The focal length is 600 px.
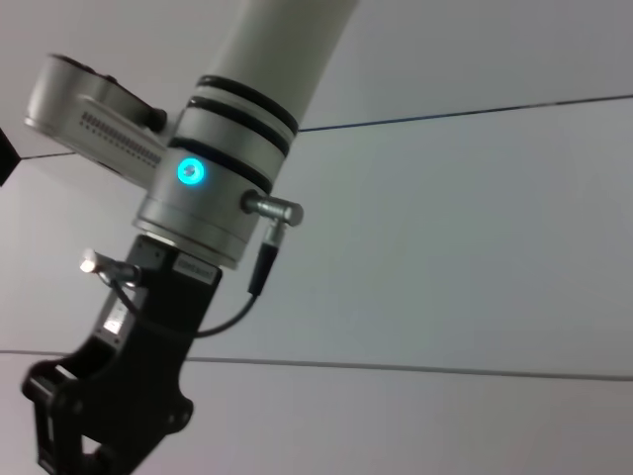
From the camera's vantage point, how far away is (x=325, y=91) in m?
0.719

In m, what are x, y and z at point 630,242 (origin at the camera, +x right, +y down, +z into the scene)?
(0.298, 0.003, 0.566)

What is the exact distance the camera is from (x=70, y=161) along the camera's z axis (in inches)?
35.24

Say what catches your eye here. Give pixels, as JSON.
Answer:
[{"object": "lit blue ring", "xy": [191, 170]}]

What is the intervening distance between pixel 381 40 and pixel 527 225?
251mm

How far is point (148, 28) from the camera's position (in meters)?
0.748

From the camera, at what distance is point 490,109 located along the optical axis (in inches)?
26.64

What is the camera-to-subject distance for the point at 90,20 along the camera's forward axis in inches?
30.40

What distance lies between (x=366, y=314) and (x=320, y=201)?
0.530ft

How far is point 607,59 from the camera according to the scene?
24.08 inches

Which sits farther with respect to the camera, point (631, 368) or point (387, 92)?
point (387, 92)

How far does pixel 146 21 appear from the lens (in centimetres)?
74.3

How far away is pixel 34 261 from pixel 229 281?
0.285 meters

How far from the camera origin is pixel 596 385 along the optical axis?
49.9cm

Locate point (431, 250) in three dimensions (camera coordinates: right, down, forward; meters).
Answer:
(0.124, 0.011, 0.614)

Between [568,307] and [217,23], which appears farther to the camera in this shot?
[217,23]

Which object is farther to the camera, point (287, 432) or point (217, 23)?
point (217, 23)

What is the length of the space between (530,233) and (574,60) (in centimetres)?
18.4
